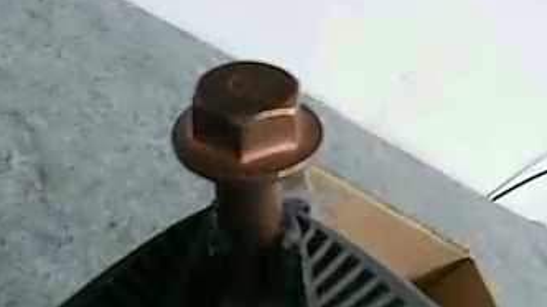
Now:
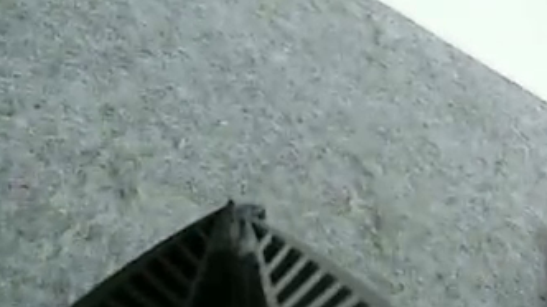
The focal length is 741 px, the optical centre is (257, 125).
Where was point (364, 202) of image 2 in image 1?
[28, 159]
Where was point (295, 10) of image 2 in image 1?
out of view
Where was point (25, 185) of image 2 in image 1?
out of view
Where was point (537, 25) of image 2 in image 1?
out of view
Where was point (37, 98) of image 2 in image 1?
out of view
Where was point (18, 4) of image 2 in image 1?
out of view
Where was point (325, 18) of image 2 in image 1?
out of view
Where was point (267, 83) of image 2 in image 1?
out of view
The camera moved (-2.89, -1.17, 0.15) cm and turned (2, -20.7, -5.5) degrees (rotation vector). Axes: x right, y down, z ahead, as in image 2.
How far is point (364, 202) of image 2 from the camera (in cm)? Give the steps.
In image 1: (28, 159)
Lens distortion: small
Corrected for the turn = (28, 159) rotated by (-2, 20.7, 5.5) degrees = (299, 175)
Disparity in x = 299 − 364 = -65 px
Pixels from centre = 299 − 257 = 42 px
Depth = (focal length × move right − pixels from centre × move ahead) ÷ disparity = (741 × (-2.89) − 42 × 0.15) ÷ (-65) = (-2141.49 − 6.3) ÷ (-65) = -2147.79 ÷ (-65) = 33.0 cm
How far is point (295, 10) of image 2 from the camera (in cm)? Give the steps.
In image 1: out of view, so can't triangulate
Depth ≈ 40.4 cm
